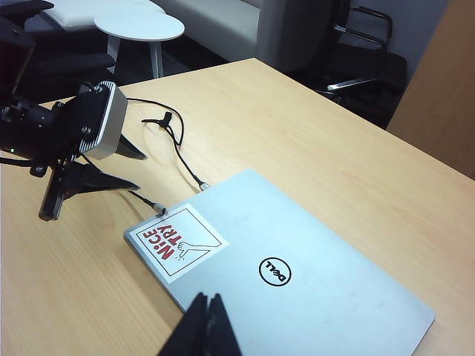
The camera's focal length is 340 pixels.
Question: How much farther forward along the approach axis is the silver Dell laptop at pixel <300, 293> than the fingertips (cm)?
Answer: Still 20.6 cm.

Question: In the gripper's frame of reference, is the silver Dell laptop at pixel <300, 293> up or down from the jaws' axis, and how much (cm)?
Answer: Move 24.2 cm down.

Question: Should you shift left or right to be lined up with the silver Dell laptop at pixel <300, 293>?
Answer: Right!

